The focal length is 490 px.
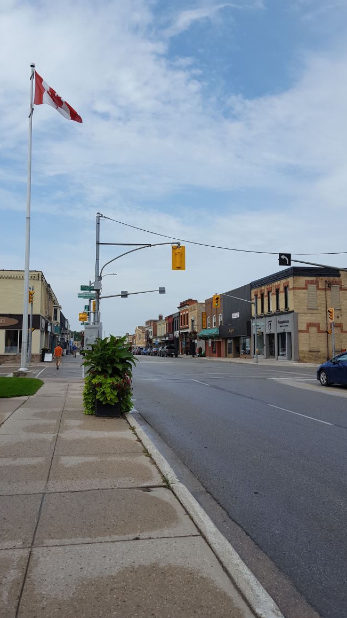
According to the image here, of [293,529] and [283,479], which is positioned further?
[283,479]

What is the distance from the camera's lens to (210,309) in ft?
229

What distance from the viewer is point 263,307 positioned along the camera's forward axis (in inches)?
2028

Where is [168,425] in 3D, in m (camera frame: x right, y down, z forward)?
(-0.10, 2.41, 10.18)

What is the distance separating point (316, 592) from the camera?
3.55m

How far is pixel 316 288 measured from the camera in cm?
4390

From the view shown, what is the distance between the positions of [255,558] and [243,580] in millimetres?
658

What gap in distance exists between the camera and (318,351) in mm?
43258

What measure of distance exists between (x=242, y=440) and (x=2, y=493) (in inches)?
176

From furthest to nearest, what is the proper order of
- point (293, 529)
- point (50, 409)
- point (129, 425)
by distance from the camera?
1. point (50, 409)
2. point (129, 425)
3. point (293, 529)

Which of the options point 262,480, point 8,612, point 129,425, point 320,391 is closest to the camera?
point 8,612

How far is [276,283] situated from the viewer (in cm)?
4784

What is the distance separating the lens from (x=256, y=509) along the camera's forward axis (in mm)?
5228

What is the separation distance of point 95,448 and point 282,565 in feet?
13.2

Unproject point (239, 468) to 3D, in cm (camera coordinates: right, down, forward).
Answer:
(92, 220, 683)

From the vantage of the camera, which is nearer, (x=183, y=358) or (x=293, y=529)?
(x=293, y=529)

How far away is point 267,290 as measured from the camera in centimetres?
5029

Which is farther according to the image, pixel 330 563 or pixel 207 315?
pixel 207 315

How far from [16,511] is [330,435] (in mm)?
6205

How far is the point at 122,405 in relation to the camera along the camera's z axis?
10.7m

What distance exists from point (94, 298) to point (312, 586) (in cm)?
2908

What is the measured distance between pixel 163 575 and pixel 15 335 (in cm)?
4250

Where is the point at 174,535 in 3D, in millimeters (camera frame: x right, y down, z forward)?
(9, 1931, 4219)
